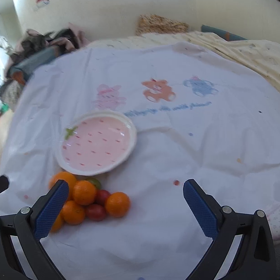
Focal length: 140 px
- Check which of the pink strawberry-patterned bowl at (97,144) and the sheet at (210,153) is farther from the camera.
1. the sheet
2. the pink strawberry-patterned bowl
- 2
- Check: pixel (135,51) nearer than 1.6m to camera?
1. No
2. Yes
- 2
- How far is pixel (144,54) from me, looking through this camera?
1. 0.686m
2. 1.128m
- 1
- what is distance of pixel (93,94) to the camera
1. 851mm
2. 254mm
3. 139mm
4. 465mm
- 4
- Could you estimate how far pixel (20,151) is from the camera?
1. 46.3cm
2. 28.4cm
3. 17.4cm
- 2
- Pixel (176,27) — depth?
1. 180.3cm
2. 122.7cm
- 2
